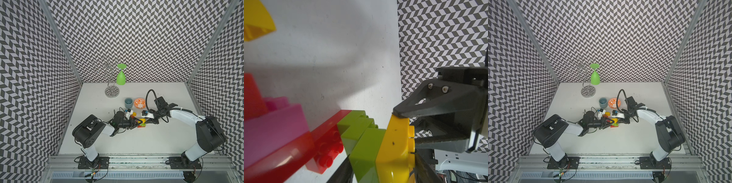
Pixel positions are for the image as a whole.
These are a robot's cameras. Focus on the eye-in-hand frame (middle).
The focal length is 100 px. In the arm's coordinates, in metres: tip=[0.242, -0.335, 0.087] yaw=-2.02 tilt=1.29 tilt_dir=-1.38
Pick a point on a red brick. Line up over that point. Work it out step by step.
Red brick: at (328, 142)
Spot straight below the gripper: (339, 150)
Error right in the image ≈ -0.013 m
Error up in the image ≈ 0.010 m
Image right, in the arm's axes = (cos(yaw), sin(yaw)) = (cos(-2.02), sin(-2.02)) = (-0.434, -0.901)
Image up, in the arm's axes = (-sin(yaw), cos(yaw)) = (0.901, -0.434)
Move = error right * image right + error up * image up = -0.013 * (-0.434, -0.901) + 0.010 * (0.901, -0.434) = (0.015, 0.007) m
Target = tip + move = (0.242, -0.335) + (0.015, 0.007) = (0.257, -0.328) m
Distance to move = sqrt(0.015^2 + 0.007^2) = 0.017 m
Lined up to begin with (within 0.02 m)? 0.017 < 0.02, so yes
